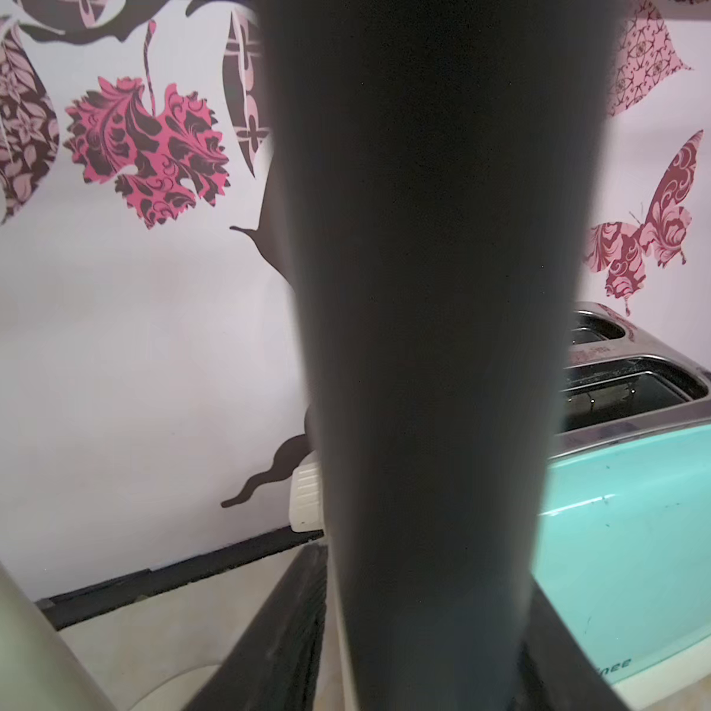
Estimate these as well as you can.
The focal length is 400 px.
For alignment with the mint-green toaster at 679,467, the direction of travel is right.
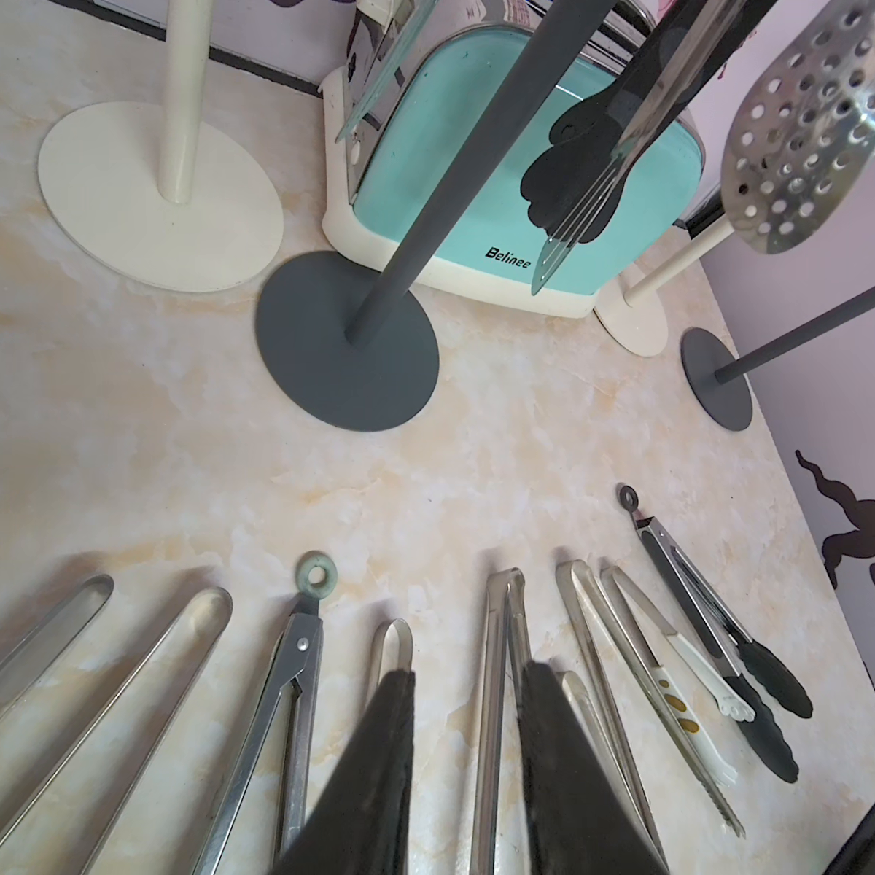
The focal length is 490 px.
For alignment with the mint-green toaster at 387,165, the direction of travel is left.
